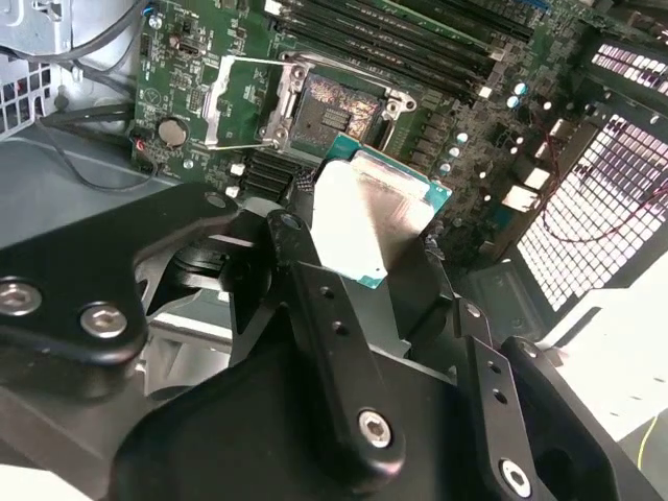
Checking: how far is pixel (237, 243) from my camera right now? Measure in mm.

Estimated at 104 mm.

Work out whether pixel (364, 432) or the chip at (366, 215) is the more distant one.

It's the chip at (366, 215).

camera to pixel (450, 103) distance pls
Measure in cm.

I'd estimate 29.8 cm.

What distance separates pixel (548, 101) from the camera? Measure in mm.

Somewhere near 289 mm.

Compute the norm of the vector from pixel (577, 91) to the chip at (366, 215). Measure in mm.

Close to 239 mm.

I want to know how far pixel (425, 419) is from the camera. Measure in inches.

Maybe 3.0 in.

